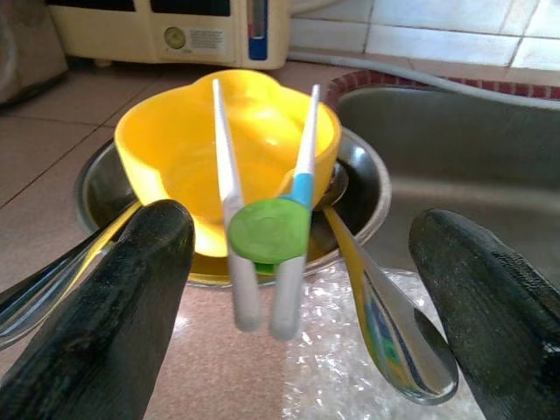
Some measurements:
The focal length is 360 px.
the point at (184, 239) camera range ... 3.6 in
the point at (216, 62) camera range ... 13.2 in
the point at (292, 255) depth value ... 3.9 in
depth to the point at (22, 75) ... 11.4 in
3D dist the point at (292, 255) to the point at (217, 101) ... 4.5 in
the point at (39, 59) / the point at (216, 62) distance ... 5.9 in
